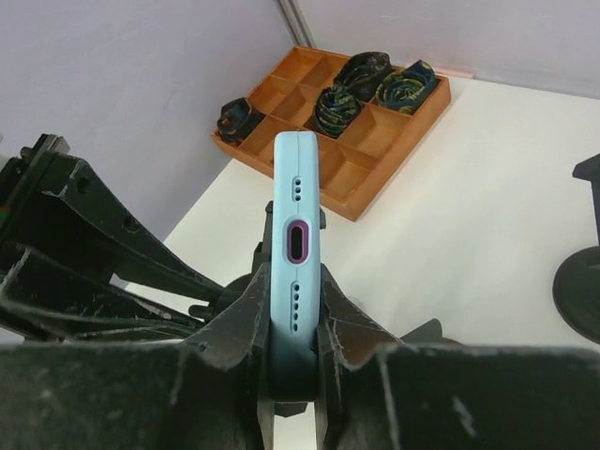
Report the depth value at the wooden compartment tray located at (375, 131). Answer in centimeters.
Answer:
67.0
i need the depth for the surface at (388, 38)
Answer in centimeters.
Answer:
72.8
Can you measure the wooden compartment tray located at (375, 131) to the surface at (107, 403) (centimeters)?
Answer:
67.5
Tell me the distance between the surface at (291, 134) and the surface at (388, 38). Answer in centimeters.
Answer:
70.9
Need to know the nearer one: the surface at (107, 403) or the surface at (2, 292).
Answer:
surface at (107, 403)
